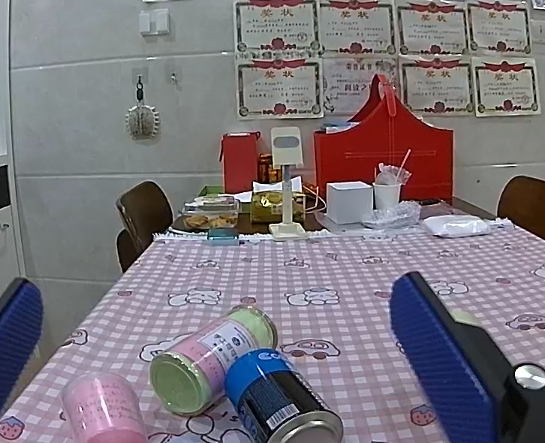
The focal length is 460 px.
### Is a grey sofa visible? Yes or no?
no

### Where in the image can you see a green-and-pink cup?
(x=210, y=365)

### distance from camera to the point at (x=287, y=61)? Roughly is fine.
roughly 56 in

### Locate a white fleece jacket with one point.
This photo doesn't show any white fleece jacket.

